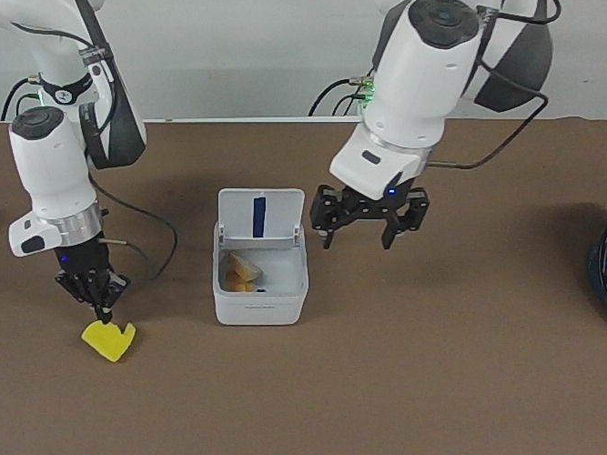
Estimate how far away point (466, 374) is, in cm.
90.9
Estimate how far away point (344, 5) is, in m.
1.733
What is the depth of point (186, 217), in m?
1.090
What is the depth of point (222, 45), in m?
1.837
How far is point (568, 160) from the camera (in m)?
1.194
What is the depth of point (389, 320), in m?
0.966
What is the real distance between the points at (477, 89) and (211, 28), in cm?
131.9
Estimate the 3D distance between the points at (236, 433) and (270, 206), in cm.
35.4
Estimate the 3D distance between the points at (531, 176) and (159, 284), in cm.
79.4
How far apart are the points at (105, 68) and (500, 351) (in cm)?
77.3
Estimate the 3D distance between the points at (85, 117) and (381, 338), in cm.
59.4
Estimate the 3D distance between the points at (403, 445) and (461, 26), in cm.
61.2
